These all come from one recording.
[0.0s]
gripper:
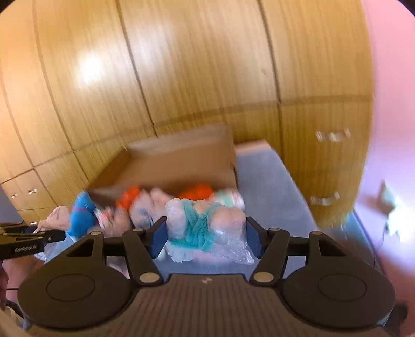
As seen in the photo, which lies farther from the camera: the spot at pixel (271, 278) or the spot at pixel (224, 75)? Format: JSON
{"value": "spot at pixel (224, 75)"}
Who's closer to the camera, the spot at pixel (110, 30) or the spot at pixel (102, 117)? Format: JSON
{"value": "spot at pixel (110, 30)"}
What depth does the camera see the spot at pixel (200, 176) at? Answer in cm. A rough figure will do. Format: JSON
{"value_cm": 29}
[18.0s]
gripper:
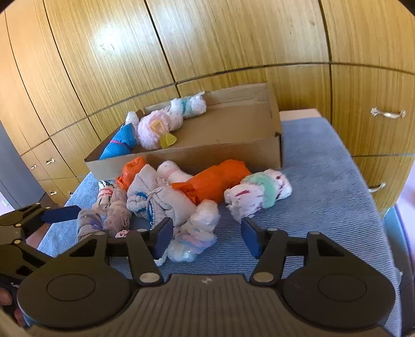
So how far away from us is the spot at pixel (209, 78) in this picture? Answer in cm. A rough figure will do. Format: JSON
{"value_cm": 38}
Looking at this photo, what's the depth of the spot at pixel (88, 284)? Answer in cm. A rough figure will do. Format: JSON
{"value_cm": 5}
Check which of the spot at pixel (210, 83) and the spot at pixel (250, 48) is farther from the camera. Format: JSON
{"value": "spot at pixel (210, 83)"}
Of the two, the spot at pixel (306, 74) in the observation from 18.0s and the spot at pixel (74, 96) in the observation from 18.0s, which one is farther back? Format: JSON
{"value": "spot at pixel (74, 96) in the observation from 18.0s"}
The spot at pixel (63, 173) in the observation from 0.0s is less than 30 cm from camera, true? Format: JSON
{"value": false}
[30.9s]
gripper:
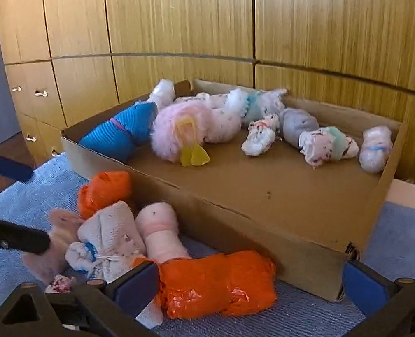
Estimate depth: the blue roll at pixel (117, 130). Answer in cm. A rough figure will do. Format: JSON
{"value_cm": 28}
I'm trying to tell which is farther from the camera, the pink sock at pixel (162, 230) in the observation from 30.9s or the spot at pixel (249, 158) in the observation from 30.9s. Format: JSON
{"value": "spot at pixel (249, 158) in the observation from 30.9s"}
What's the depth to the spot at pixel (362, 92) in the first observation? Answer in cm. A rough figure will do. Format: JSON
{"value_cm": 37}
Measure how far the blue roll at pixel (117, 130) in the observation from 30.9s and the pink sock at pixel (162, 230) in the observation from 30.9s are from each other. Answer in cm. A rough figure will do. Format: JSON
{"value_cm": 14}
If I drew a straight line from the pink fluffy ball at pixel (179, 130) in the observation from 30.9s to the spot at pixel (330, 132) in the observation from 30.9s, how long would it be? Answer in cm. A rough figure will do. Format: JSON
{"value_cm": 14}
